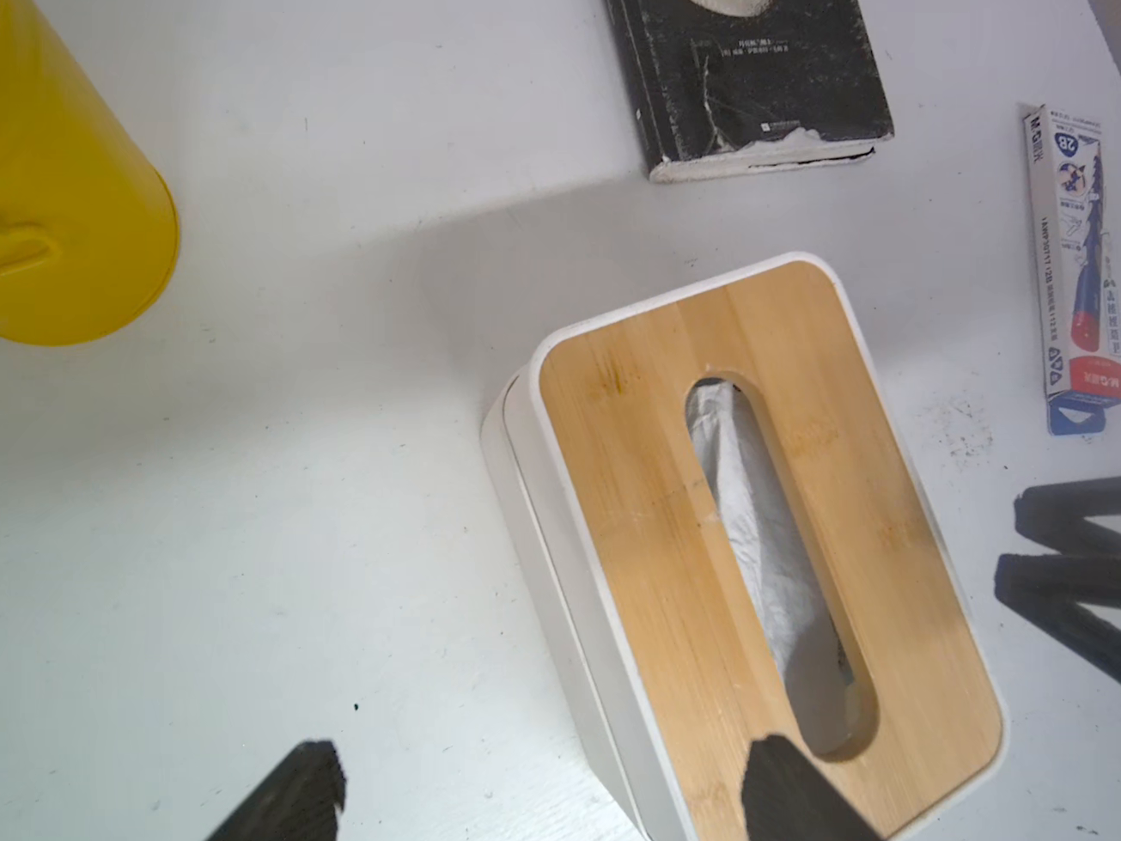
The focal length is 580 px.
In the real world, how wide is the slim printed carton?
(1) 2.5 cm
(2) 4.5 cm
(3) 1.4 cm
2
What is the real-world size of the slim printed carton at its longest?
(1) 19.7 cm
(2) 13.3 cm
1
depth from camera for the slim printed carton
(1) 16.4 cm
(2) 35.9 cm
2
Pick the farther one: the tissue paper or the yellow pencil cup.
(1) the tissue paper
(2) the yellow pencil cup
1
